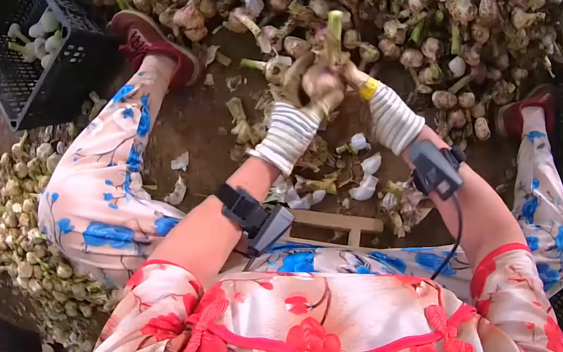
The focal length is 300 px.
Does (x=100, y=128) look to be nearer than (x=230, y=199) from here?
No

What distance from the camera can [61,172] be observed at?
1.063 feet

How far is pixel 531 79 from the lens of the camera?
1.631 feet

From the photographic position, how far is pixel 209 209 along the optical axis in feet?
1.072

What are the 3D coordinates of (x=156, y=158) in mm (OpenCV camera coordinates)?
(-293, -33, 654)

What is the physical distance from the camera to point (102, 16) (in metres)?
0.572

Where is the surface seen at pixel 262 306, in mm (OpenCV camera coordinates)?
(-14, 104, 217)

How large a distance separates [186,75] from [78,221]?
15.81 inches

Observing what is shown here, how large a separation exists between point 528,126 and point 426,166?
1.286 ft

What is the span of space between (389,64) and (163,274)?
0.559m

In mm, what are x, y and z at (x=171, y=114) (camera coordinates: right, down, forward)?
(-248, -134, 623)

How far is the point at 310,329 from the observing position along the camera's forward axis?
0.678 feet

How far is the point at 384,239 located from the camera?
63.9 cm

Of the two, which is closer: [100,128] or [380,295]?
[380,295]

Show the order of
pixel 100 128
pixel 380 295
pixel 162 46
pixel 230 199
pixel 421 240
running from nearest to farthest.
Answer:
pixel 380 295
pixel 230 199
pixel 100 128
pixel 162 46
pixel 421 240

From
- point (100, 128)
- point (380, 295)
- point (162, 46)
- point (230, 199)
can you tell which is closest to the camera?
point (380, 295)

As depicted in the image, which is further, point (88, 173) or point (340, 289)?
point (88, 173)

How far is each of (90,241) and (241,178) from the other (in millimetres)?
213

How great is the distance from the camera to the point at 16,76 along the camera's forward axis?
1.699 feet

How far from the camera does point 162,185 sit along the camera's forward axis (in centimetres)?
66.7

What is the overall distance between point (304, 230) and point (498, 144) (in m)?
0.508

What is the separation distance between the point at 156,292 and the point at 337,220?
1.517ft

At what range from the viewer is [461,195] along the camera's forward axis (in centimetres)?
29.2
